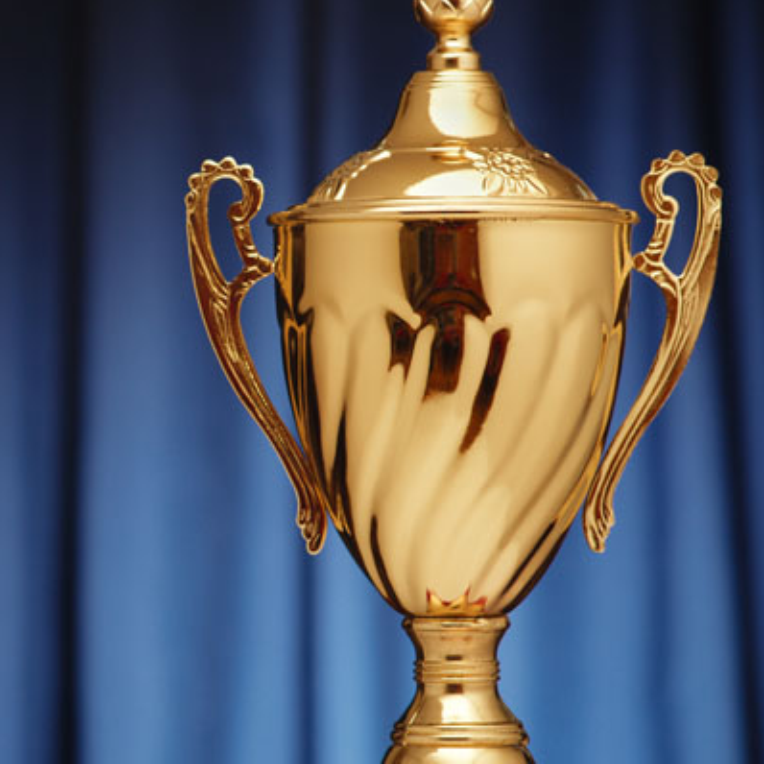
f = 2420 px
- d(the trophy lid near column 452, row 125, the flame-shaped finial near column 453, row 0) (millimetres): 54
- longest side of the trophy handle near column 676, row 321 (millimetres): 161
- the flame-shaped finial near column 453, row 0 depth (from camera) (millimetres): 965
